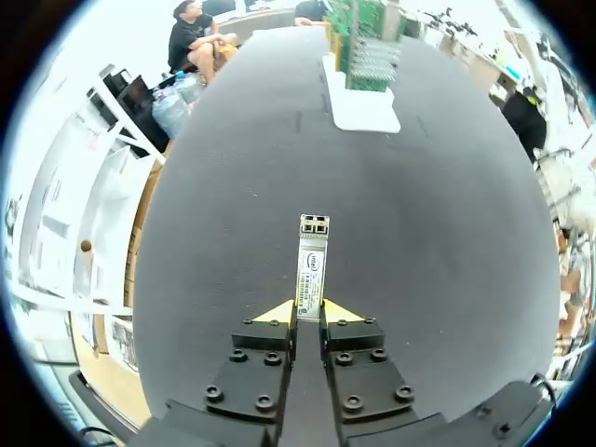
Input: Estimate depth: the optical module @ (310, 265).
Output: 0.10 m.
